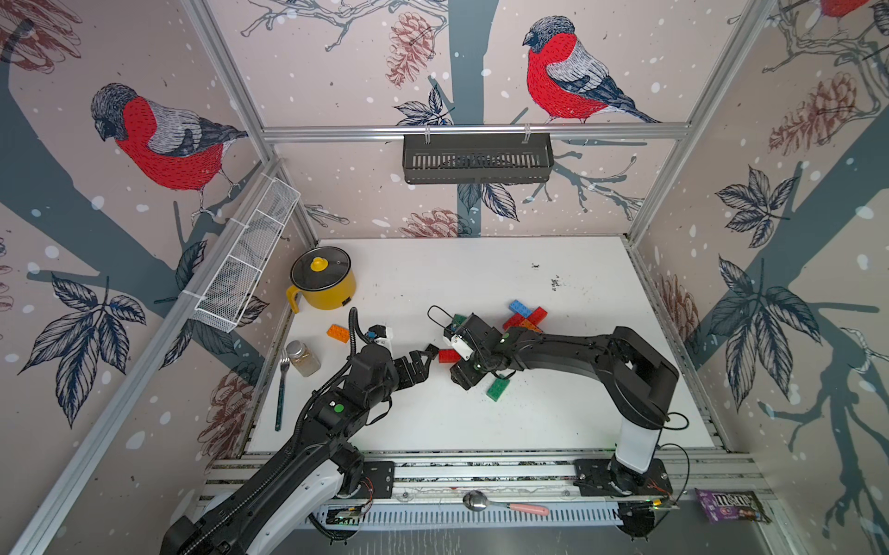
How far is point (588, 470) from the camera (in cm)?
75.4
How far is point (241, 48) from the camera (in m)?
0.79
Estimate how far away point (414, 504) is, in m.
0.72
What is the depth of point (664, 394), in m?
0.49
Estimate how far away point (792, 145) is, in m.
0.64
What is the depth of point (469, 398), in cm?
86.8
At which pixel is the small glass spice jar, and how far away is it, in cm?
(300, 354), 83.7 cm
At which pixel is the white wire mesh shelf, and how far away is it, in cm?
(250, 245), 90.2 cm
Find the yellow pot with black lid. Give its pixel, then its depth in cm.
(324, 277), 98.1 cm
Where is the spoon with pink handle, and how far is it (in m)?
(475, 501), 0.734 m
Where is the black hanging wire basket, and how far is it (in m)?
(454, 158), 1.078 m
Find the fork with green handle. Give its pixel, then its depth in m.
(284, 364), 0.921 m
